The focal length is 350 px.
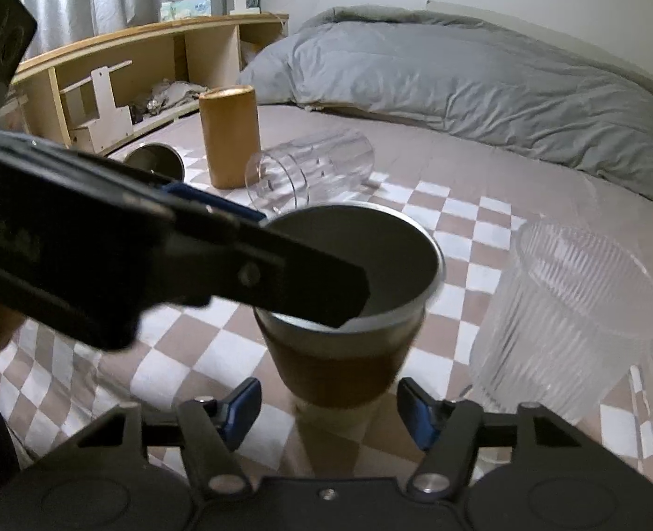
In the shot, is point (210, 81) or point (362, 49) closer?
point (362, 49)

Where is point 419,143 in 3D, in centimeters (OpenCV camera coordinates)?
(22.4, -30.0, 79.2)

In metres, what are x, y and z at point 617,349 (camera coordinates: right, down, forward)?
(0.100, 0.026, 0.085)

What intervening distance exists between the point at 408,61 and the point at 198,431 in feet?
3.409

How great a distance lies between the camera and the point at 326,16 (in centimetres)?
103.4

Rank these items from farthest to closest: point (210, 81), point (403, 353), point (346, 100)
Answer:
point (210, 81)
point (346, 100)
point (403, 353)

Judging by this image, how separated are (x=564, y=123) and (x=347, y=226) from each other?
954mm

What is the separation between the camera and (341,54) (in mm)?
900

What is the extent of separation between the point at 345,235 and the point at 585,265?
0.367 feet

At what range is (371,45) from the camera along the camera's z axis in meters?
0.904

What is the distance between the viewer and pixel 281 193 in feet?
1.268

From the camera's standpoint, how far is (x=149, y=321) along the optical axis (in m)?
0.246

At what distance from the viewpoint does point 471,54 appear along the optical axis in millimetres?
842

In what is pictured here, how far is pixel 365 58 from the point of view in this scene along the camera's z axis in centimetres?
88.3

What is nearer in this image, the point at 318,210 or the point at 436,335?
the point at 318,210

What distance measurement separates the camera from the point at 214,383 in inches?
8.07

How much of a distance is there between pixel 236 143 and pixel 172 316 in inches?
9.01

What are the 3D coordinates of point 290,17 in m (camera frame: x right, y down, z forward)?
(-0.153, -1.052, 1.187)

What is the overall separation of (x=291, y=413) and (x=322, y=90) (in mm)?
945

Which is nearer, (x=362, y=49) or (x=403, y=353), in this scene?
(x=403, y=353)

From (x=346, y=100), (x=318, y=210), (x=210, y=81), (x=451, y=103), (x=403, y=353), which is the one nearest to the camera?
(x=403, y=353)

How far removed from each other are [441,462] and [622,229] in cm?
74.4

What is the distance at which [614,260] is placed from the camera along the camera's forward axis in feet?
0.376
